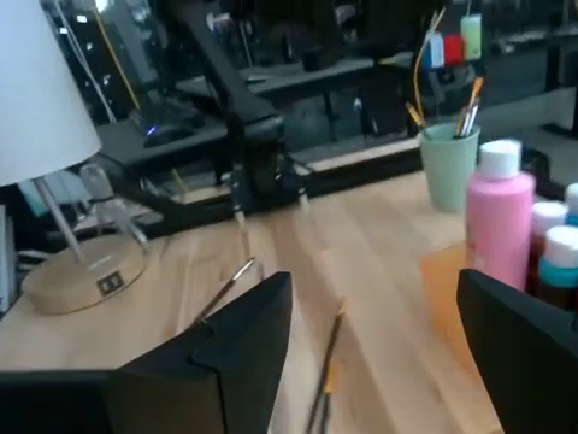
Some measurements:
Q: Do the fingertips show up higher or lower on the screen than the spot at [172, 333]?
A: Higher
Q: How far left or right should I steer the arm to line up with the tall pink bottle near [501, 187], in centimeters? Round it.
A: Right by 10 centimeters
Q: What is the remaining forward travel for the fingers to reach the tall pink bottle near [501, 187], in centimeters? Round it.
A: Approx. 18 centimeters
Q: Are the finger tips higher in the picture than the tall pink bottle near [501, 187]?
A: No
